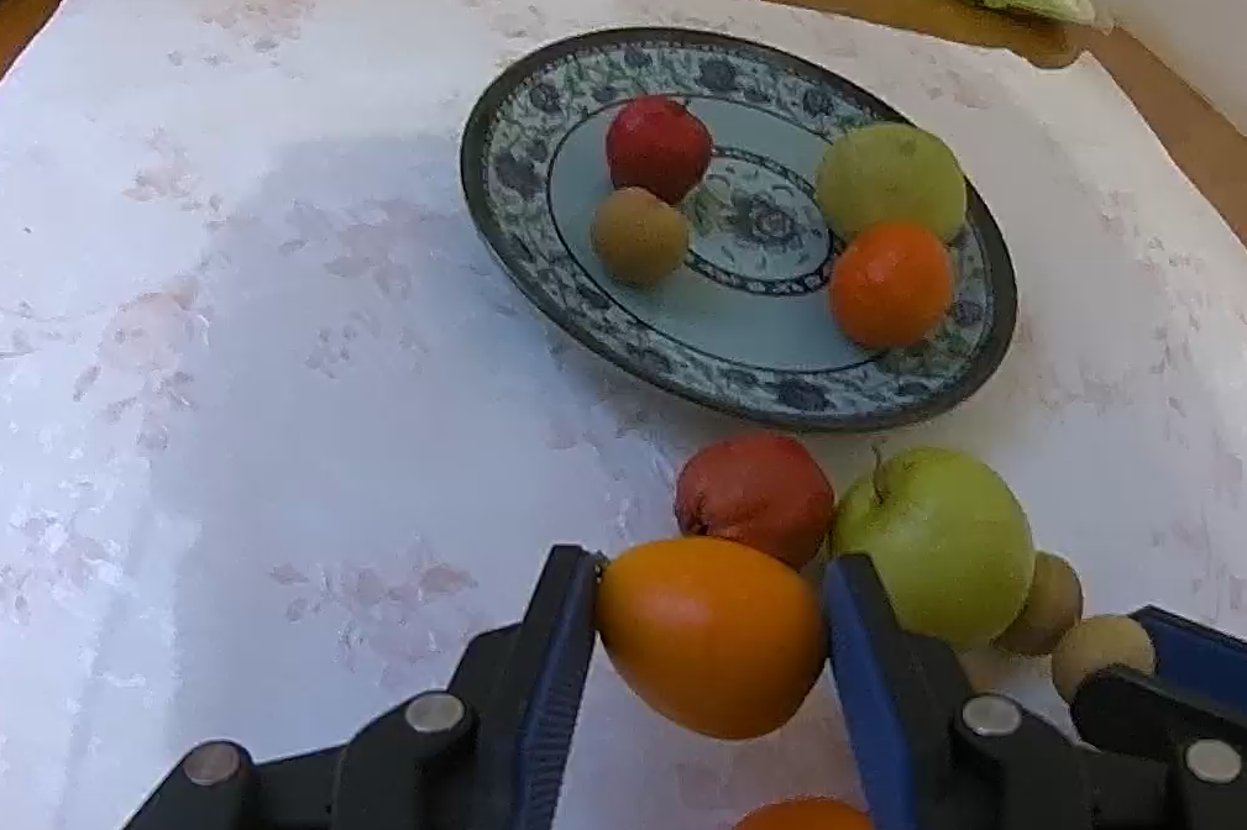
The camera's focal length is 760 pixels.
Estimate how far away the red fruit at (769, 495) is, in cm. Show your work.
True span ≈ 3.3 cm
Edges: (683, 467), (833, 517)
Apparent span = √((833 − 683)² + (517 − 467)²) = 158 px
Depth = focal length × true span / apparent span = 760 × 3.3 / 158 = 15.9 cm
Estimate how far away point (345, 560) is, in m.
0.141
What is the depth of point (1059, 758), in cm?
6.9
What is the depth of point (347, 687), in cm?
12.6
